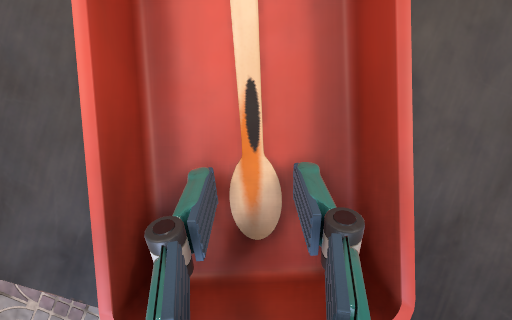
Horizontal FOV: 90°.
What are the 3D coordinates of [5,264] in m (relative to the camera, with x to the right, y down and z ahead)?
(-0.160, 0.067, 0.162)

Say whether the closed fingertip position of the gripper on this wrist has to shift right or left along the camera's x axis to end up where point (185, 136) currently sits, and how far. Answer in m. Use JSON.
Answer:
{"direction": "left", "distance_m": 0.042}

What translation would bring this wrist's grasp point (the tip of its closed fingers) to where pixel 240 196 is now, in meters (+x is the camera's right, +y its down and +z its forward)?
(-0.009, 0.002, 0.017)

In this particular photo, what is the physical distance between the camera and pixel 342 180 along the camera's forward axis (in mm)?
154

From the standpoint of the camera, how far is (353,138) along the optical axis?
0.151 m

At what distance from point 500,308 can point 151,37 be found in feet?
0.896

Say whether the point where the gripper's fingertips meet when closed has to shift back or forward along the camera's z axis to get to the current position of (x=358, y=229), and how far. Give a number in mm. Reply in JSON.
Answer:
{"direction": "back", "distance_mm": 42}

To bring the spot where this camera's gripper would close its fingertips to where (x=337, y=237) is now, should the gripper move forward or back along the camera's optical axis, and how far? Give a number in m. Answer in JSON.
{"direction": "back", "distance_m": 0.043}

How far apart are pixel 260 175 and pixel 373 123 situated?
67 millimetres

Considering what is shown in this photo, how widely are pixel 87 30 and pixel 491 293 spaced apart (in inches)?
10.40

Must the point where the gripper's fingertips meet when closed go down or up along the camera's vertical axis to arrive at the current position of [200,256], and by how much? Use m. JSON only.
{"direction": "down", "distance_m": 0.023}

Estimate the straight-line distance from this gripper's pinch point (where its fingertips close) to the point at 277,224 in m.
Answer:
0.032

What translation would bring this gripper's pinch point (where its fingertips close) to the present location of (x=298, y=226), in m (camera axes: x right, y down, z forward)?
(0.027, 0.021, 0.021)

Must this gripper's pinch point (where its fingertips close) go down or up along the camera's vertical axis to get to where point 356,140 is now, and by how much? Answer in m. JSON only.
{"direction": "up", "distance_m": 0.031}

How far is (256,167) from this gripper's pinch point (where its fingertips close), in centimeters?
2.3

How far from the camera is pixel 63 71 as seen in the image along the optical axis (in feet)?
0.510

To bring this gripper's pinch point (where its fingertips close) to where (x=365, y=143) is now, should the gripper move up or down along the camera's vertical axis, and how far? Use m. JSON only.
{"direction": "up", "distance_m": 0.029}

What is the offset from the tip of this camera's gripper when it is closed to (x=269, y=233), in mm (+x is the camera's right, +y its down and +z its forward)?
(9, 24, 18)

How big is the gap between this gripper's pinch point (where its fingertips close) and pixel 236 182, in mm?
21

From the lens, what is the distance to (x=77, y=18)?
105 millimetres
